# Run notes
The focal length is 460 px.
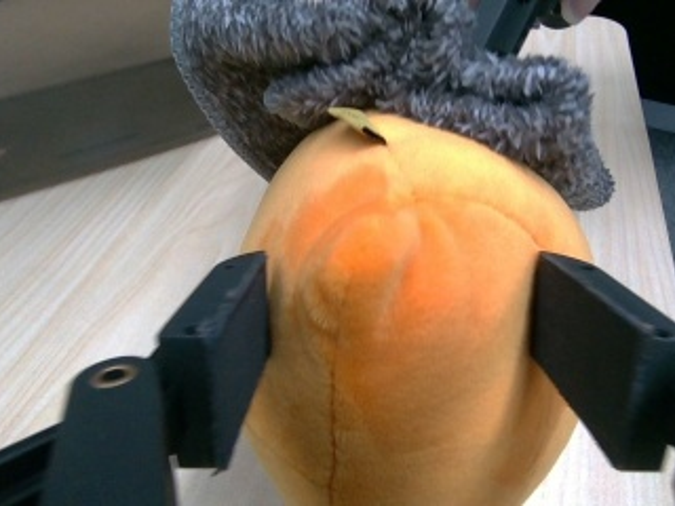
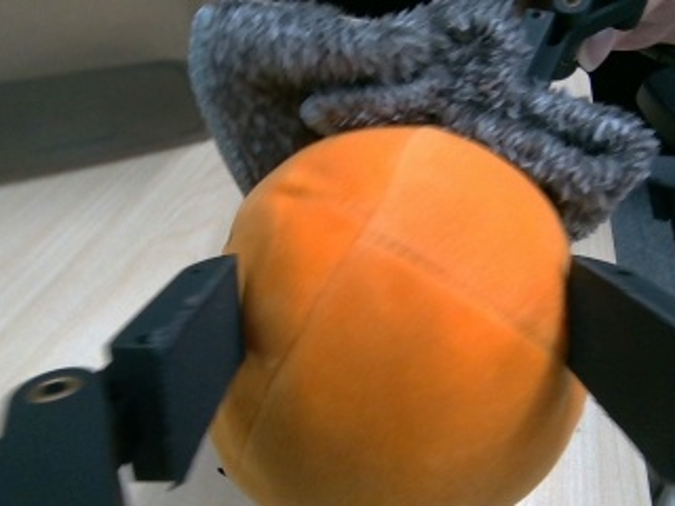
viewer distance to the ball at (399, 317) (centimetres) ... 8.3
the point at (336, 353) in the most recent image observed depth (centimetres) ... 8.4
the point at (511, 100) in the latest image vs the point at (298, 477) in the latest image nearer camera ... point at (298, 477) in the latest image
